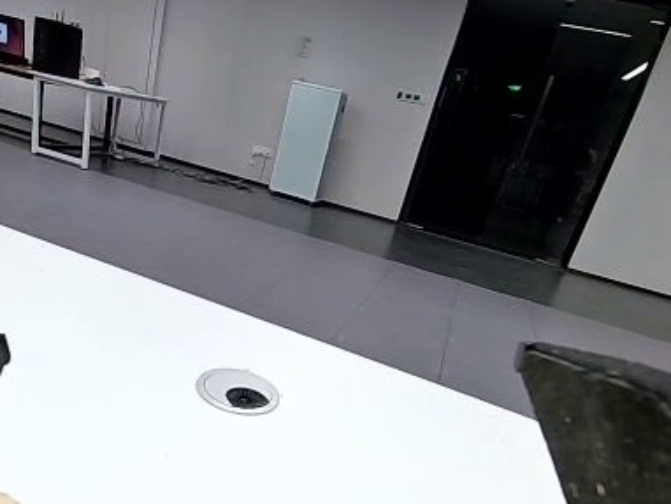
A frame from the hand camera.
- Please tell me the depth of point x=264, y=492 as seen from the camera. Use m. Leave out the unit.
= 0.268
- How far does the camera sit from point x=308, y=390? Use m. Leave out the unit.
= 0.389
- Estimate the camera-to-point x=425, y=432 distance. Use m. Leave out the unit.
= 0.377
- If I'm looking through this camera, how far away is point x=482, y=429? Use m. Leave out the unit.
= 0.407
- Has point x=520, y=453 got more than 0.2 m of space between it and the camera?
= yes
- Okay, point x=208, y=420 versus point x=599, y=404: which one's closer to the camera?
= point x=599, y=404
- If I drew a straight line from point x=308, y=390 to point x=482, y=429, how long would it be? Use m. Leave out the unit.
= 0.135
